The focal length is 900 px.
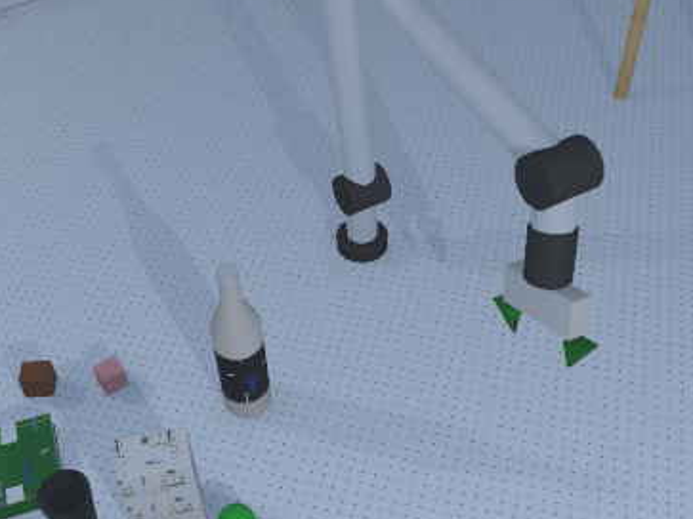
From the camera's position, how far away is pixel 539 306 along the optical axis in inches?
47.12

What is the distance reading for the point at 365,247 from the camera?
5.358ft

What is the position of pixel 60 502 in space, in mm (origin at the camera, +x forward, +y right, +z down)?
(1257, -410, 349)

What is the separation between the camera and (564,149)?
110.6cm

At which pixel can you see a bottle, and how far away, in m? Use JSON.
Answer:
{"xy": [239, 348], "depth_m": 1.293}

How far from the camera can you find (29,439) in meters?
1.35

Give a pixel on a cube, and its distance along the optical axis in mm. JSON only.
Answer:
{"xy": [111, 376], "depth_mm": 1428}

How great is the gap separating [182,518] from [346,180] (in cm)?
62.3

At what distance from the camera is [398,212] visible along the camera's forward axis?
1.75 meters

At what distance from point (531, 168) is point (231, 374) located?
0.53m

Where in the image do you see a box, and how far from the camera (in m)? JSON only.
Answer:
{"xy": [159, 481], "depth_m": 1.188}

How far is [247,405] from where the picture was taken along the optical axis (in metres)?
1.39

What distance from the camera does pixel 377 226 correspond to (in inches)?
64.60

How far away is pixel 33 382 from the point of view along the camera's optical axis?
4.662 ft

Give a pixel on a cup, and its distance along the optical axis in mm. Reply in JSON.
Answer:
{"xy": [65, 498], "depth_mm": 1262}

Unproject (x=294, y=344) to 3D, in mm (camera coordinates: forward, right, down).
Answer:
(1522, -88, 144)
